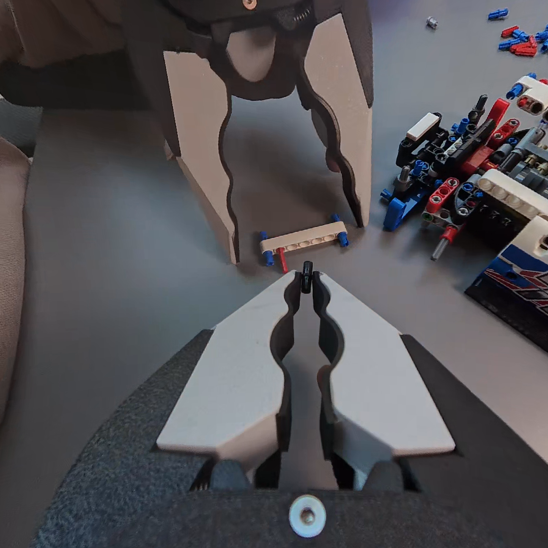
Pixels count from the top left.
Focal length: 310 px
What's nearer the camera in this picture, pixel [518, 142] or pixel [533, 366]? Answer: pixel [533, 366]
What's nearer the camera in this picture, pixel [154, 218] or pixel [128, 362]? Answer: pixel [128, 362]
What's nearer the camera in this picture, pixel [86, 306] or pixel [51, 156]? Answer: pixel [86, 306]
